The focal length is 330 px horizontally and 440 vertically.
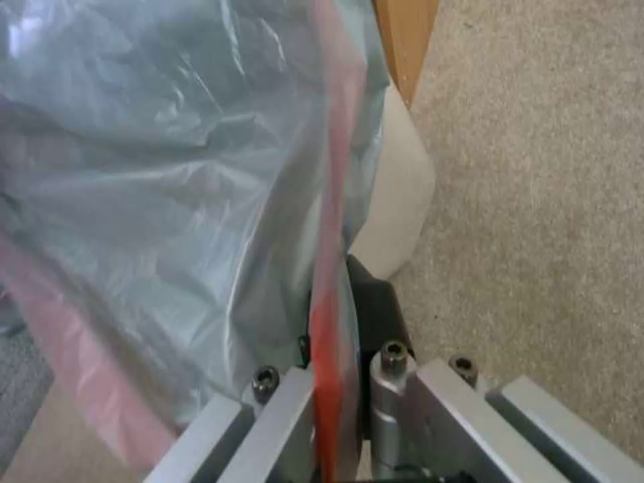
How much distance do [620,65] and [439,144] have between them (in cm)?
22.2

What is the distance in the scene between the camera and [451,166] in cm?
42.0

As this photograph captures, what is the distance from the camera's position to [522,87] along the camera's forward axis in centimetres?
43.1

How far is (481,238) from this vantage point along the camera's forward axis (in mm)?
373

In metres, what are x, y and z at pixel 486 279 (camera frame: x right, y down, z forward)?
(0.177, 0.030, 0.356)

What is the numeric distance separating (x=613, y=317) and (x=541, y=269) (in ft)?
0.214

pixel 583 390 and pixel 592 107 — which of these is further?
pixel 592 107

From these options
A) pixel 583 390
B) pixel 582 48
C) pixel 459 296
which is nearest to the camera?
pixel 583 390

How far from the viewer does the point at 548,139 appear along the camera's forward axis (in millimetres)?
392

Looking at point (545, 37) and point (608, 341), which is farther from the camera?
point (545, 37)

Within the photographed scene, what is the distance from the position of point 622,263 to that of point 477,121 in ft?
0.650

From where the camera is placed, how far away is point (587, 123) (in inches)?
15.16

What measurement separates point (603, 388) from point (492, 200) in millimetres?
172

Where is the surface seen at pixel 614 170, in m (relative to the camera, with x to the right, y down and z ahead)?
(0.318, -0.060, 0.357)

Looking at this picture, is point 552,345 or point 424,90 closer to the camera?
point 552,345

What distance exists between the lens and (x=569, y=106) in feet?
1.313

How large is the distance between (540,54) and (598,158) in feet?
0.466

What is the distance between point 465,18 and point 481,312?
14.18 inches

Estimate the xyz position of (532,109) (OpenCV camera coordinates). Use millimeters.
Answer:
(265, -127, 414)

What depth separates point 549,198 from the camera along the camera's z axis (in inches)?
14.41

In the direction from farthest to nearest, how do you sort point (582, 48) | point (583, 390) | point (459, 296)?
1. point (582, 48)
2. point (459, 296)
3. point (583, 390)

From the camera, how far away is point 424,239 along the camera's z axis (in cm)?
39.4

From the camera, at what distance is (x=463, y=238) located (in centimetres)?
37.9
